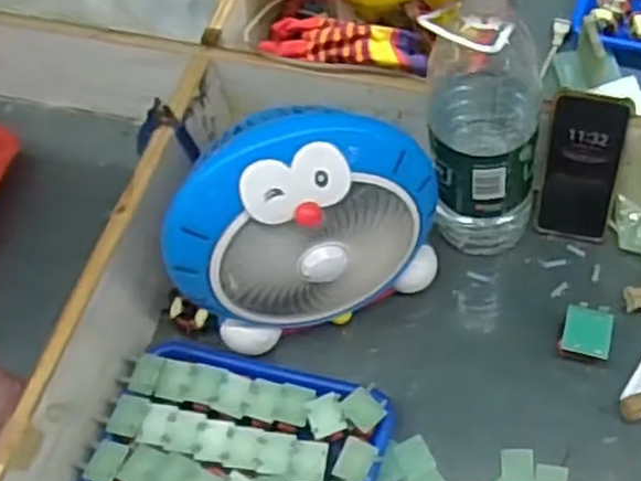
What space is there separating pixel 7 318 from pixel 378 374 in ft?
1.322

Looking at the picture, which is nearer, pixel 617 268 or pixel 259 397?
pixel 259 397

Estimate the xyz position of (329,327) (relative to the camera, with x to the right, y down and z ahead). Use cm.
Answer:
(1.3, 8.8, 82.1)

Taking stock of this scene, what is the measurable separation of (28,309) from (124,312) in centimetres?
18.1

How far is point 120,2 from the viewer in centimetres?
90.5

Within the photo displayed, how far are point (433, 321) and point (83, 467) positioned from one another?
348mm

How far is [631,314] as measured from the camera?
759mm

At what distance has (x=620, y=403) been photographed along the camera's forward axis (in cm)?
71.8

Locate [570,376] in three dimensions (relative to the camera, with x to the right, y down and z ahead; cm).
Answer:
(24.9, 13.6, 75.3)

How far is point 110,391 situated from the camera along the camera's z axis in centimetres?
79.4

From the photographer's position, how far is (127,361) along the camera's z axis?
815mm

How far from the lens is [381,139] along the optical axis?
680 mm

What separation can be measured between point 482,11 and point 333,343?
1.203ft

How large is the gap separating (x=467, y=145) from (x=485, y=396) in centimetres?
24.6

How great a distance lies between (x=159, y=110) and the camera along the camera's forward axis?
0.802m

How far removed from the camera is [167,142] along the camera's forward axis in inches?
32.37

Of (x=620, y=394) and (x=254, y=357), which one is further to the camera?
(x=254, y=357)

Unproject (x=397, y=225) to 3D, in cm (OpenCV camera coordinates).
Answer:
(7.2, -1.3, 71.7)

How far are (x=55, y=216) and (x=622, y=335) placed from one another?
64.0 cm

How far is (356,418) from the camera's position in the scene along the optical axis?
72.5 cm
